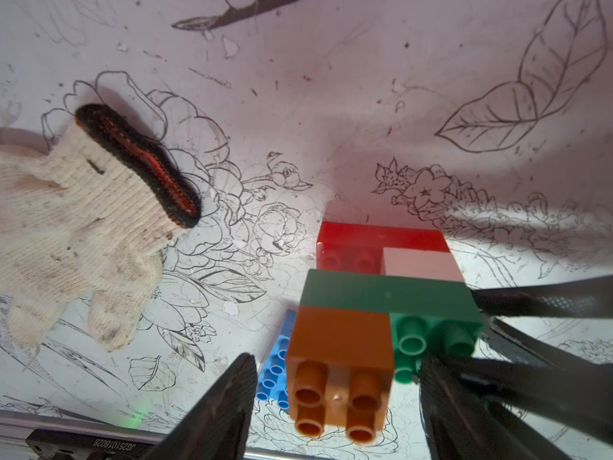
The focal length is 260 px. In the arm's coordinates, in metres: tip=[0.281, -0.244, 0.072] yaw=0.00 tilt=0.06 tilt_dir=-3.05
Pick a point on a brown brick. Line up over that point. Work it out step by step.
Brown brick: at (339, 343)
Spot straight below the gripper: (340, 370)
Offset right in the picture ≈ 0.000 m
Offset up in the picture ≈ 0.022 m
Picture right, in the arm's axes = (cos(yaw), sin(yaw)) = (cos(0.00), sin(0.00)) = (1.000, 0.000)
Picture up, in the arm's axes = (-sin(yaw), cos(yaw)) = (0.000, 1.000)
Move = offset right × picture right + offset up × picture up = 0.000 × (1.000, 0.000) + 0.022 × (0.000, 1.000) = (0.000, 0.022) m
New position = tip + move = (0.281, -0.244) + (0.000, 0.022) = (0.281, -0.222) m
Length of the move = √(0.000² + 0.022²) = 0.022 m
Lined up to begin with (within 0.02 m)? 0.022 ≥ 0.02, so no
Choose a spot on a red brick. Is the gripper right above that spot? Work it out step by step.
Red brick: at (379, 238)
Spot straight below the gripper: (340, 370)
Offset right in the picture ≈ 0.017 m
Offset up in the picture ≈ 0.022 m
Picture right, in the arm's axes = (cos(yaw), sin(yaw)) = (cos(0.00), sin(0.00)) = (1.000, 0.000)
Picture up, in the arm's axes = (-sin(yaw), cos(yaw)) = (0.000, 1.000)
Move = offset right × picture right + offset up × picture up = 0.017 × (1.000, 0.000) + 0.022 × (0.000, 1.000) = (0.017, 0.022) m
New position = tip + move = (0.281, -0.244) + (0.017, 0.022) = (0.298, -0.222) m
Length of the move = √(0.017² + 0.022²) = 0.028 m
Lined up (within 0.02 m)? 0.028 ≥ 0.02, so no
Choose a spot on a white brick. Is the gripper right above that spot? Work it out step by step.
White brick: at (419, 264)
Spot straight below the gripper: (340, 370)
Offset right in the picture ≈ 0.032 m
Offset up in the picture ≈ 0.022 m
Picture right, in the arm's axes = (cos(yaw), sin(yaw)) = (cos(0.00), sin(0.00)) = (1.000, 0.000)
Picture up, in the arm's axes = (-sin(yaw), cos(yaw)) = (0.000, 1.000)
Move = offset right × picture right + offset up × picture up = 0.032 × (1.000, 0.000) + 0.022 × (0.000, 1.000) = (0.032, 0.022) m
New position = tip + move = (0.281, -0.244) + (0.032, 0.022) = (0.313, -0.222) m
Length of the move = √(0.032² + 0.022²) = 0.039 m
Lined up (within 0.02 m)? 0.039 ≥ 0.02, so no
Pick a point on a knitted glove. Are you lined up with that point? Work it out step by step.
Knitted glove: at (71, 219)
Spot straight below the gripper: (340, 370)
Offset right in the picture ≈ -0.149 m
Offset up in the picture ≈ 0.025 m
Picture right, in the arm's axes = (cos(yaw), sin(yaw)) = (cos(0.00), sin(0.00)) = (1.000, 0.000)
Picture up, in the arm's axes = (-sin(yaw), cos(yaw)) = (0.000, 1.000)
Move = offset right × picture right + offset up × picture up = -0.149 × (1.000, 0.000) + 0.025 × (0.000, 1.000) = (-0.149, 0.025) m
New position = tip + move = (0.281, -0.244) + (-0.149, 0.025) = (0.132, -0.219) m
Length of the move = √((-0.149)² + 0.025²) = 0.151 m
Lined up (within 0.02 m)? 0.151 ≥ 0.02, so no
